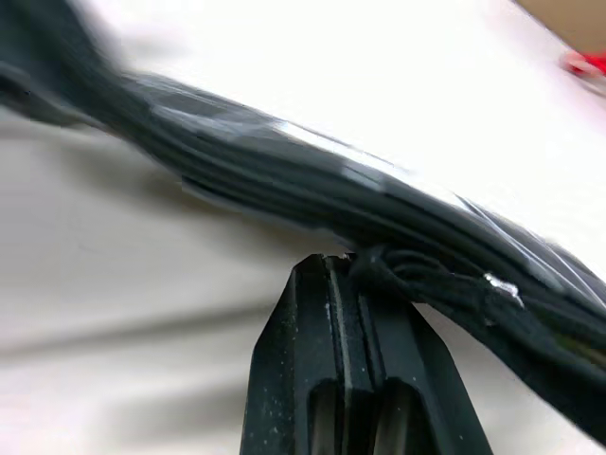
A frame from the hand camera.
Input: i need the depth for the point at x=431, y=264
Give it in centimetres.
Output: Approximately 7.4 centimetres
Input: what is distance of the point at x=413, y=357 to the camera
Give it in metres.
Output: Approximately 0.061 metres
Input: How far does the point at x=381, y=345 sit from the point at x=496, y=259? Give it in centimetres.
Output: Approximately 3.1 centimetres
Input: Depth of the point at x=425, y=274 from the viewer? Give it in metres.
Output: Approximately 0.072 metres
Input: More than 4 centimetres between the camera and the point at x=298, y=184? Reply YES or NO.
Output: YES
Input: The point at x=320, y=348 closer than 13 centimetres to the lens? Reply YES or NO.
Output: YES
